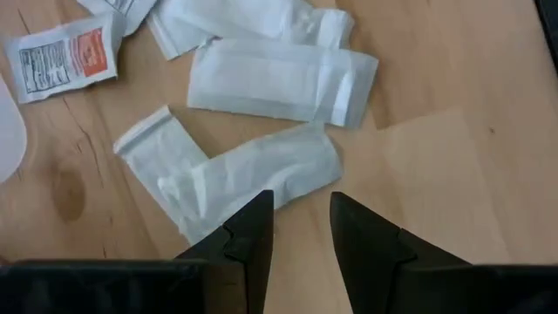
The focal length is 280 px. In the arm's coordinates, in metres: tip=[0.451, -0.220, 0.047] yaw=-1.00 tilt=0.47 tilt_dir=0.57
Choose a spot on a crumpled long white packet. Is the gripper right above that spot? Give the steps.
Crumpled long white packet: pixel (262, 170)
Spot straight below the gripper: (302, 205)
Error right in the picture: about -0.018 m
Error up in the picture: about 0.016 m
Picture right, in the arm's axes = (cos(yaw), sin(yaw)) = (cos(-1.00), sin(-1.00)) = (0.540, -0.841)
Picture up, in the arm's axes = (-sin(yaw), cos(yaw)) = (0.841, 0.540)
Move = error right * picture right + error up * picture up = -0.018 * (0.540, -0.841) + 0.016 * (0.841, 0.540) = (0.004, 0.024) m
Goal = tip + move = (0.451, -0.220) + (0.004, 0.024) = (0.455, -0.196) m
Distance to move = sqrt(0.004^2 + 0.024^2) = 0.024 m
Lined up (within 0.02 m)? 0.024 >= 0.02, so no
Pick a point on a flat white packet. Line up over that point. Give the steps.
Flat white packet: pixel (279, 73)
Spot straight below the gripper: (302, 205)
Error right in the picture: about -0.011 m
Error up in the picture: about 0.063 m
Picture right, in the arm's axes = (cos(yaw), sin(yaw)) = (cos(-1.00), sin(-1.00)) = (0.540, -0.841)
Picture up, in the arm's axes = (-sin(yaw), cos(yaw)) = (0.841, 0.540)
Move = error right * picture right + error up * picture up = -0.011 * (0.540, -0.841) + 0.063 * (0.841, 0.540) = (0.047, 0.043) m
Goal = tip + move = (0.451, -0.220) + (0.047, 0.043) = (0.498, -0.177) m
Distance to move = sqrt(0.047^2 + 0.043^2) = 0.064 m
Lined up before the move (within 0.02 m)? 0.064 >= 0.02, so no
